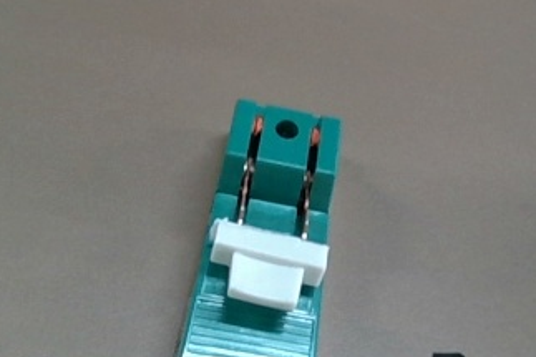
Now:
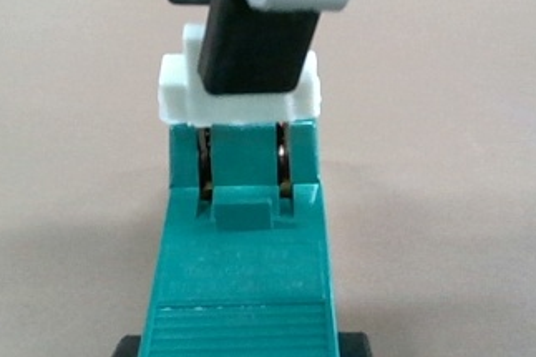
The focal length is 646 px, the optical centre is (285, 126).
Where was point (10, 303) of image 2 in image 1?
[85, 236]
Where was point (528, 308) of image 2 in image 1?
[453, 323]
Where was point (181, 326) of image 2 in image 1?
[214, 320]
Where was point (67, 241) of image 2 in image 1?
[128, 189]
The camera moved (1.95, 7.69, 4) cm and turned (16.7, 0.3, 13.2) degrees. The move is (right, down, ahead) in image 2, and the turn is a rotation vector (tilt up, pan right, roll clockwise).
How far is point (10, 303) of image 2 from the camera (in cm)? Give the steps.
In image 1: (85, 236)
Lens distortion: small
Without the rotation = (85, 236) rotated by (-16.7, -0.3, -13.2) degrees = (116, 496)
Disparity in y = 496 − 303 = 193 px
Pixels from centre = 496 − 126 = 370 px
Depth = (focal length × move down − pixels from centre × move ahead) ÷ disparity = (646 × 7.69 − 370 × 4) ÷ 193 = (4967.74 − 1480) ÷ 193 = 3487.74 ÷ 193 = 18.1 cm
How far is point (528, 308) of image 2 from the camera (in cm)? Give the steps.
In image 1: (453, 323)
Lens distortion: small
Without the rotation = (453, 323) rotated by (-16.7, -0.3, -13.2) degrees = (542, 501)
Disparity in y = 501 − 308 = 193 px
Pixels from centre = 501 − 126 = 375 px
Depth = (focal length × move down − pixels from centre × move ahead) ÷ disparity = (646 × 7.69 − 375 × 4) ÷ 193 = (4967.74 − 1500) ÷ 193 = 3467.74 ÷ 193 = 18.0 cm
